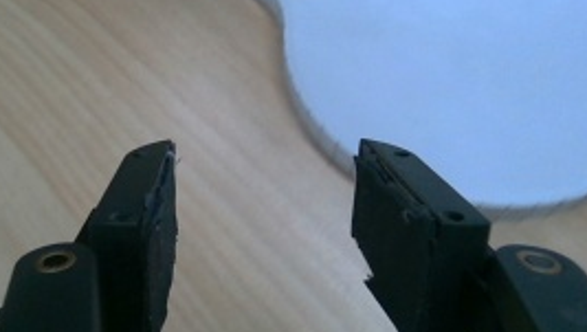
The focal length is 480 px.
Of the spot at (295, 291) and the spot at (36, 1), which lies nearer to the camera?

the spot at (295, 291)

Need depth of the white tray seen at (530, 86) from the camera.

about 220 mm

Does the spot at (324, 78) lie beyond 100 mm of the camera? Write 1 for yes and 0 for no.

1

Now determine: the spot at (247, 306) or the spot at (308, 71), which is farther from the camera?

the spot at (308, 71)

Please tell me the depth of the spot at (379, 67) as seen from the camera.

about 224 mm

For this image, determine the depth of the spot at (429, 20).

about 236 mm

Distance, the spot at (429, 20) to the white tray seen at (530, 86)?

about 53 mm

